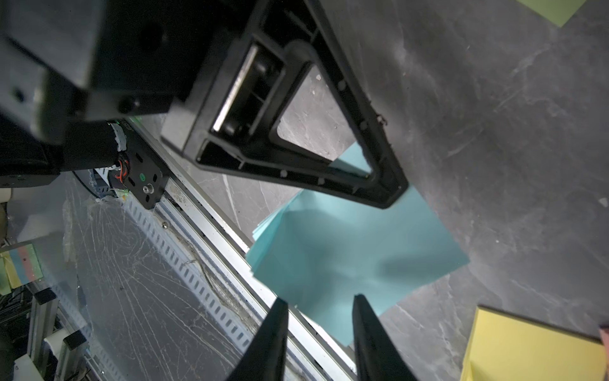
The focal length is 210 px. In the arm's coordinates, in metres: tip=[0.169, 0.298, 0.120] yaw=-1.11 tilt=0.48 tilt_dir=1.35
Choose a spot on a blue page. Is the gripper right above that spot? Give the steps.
Blue page: at (375, 248)
Going straight down, the gripper lands at: (324, 291)
Gap right in the picture ≈ 0.022 m
Gap up in the picture ≈ 0.022 m
Picture right, in the arm's axes = (cos(yaw), sin(yaw)) = (cos(-1.11), sin(-1.11)) = (0.445, -0.896)
Picture up, in the arm's axes = (-sin(yaw), cos(yaw)) = (0.896, 0.445)
Move = gap right · picture right + gap up · picture up = 0.022 · (0.445, -0.896) + 0.022 · (0.896, 0.445) = (0.030, -0.010) m
Target = tip + move = (0.169, 0.298) + (0.030, -0.010) = (0.199, 0.288) m
Length of the move = √(0.030² + (-0.010)²) = 0.032 m
Lined up (within 0.02 m)? 0.032 ≥ 0.02, so no
